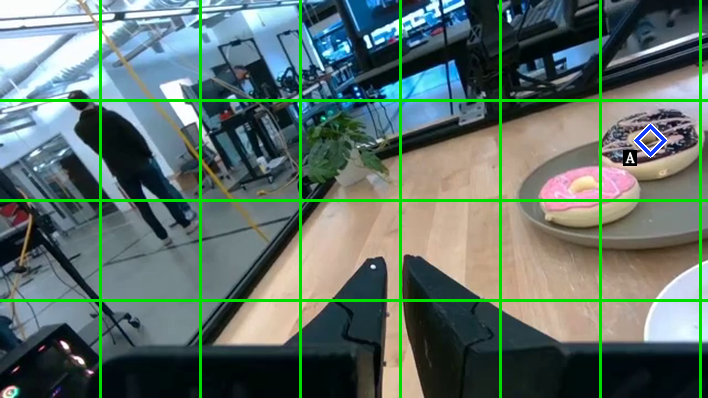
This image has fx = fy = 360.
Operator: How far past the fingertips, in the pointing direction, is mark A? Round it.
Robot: 27 cm
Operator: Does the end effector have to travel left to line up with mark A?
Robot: no
